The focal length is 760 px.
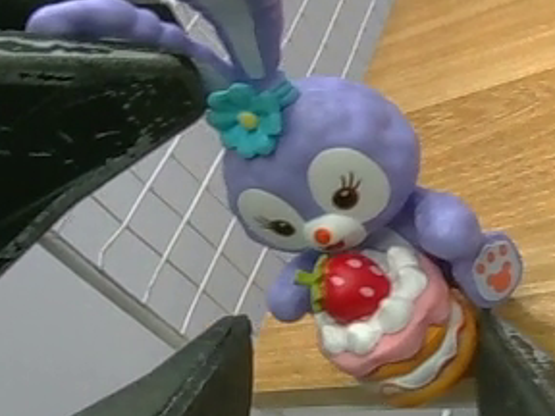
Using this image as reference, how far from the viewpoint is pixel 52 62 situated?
4.18 inches

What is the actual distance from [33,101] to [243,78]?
0.106 feet

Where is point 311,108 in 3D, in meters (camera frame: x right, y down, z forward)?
(0.006, -0.016, 0.125)

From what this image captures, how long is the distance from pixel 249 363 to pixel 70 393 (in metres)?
0.427

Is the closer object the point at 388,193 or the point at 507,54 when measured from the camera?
the point at 388,193

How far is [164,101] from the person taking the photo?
115mm

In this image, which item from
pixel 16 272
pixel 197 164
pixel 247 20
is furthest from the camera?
pixel 16 272

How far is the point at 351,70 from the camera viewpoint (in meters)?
0.260

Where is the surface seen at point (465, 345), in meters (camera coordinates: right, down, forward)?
(0.036, 0.026, 0.140)

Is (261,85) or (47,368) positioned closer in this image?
(261,85)

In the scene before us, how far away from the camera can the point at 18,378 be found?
519 millimetres

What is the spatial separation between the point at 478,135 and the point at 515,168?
2.1 cm

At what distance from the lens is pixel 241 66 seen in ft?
0.396

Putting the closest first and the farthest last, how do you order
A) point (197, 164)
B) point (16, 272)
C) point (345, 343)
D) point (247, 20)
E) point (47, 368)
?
point (247, 20) < point (345, 343) < point (197, 164) < point (16, 272) < point (47, 368)

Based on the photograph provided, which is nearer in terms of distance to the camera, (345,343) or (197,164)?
(345,343)

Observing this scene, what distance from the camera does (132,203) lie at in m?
0.187

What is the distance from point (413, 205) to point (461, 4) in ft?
0.452

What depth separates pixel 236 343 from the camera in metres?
0.131

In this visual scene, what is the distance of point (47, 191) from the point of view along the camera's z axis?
0.382 feet

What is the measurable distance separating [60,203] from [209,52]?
33 millimetres

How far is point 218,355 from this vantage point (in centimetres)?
12.0

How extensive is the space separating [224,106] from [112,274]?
6.9cm

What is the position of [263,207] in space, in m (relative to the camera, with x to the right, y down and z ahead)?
(-0.002, 0.000, 0.132)
